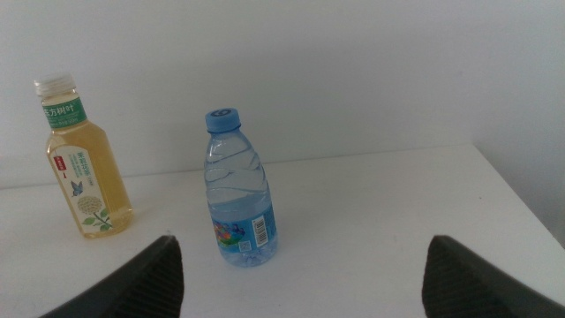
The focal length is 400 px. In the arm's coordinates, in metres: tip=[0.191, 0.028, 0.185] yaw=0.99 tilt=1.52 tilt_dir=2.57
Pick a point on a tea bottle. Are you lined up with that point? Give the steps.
Tea bottle: at (84, 159)
Spot straight below the gripper: below the picture
Error right in the picture: about -0.250 m
Error up in the picture: about 0.334 m
Picture right, in the arm's axes = (cos(yaw), sin(yaw)) = (cos(0.99), sin(0.99)) = (0.549, 0.836)
Picture up, in the arm's axes = (-sin(yaw), cos(yaw)) = (-0.836, 0.549)
Move = error right * picture right + error up * picture up = -0.250 * (0.549, 0.836) + 0.334 * (-0.836, 0.549) = (-0.416, -0.026) m
Target = tip + move = (0.191, 0.028) + (-0.416, -0.026) = (-0.225, 0.002) m
Distance to move = sqrt((-0.416)^2 + (-0.026)^2) = 0.417 m
Lined up (within 0.02 m)? 0.417 >= 0.02, so no
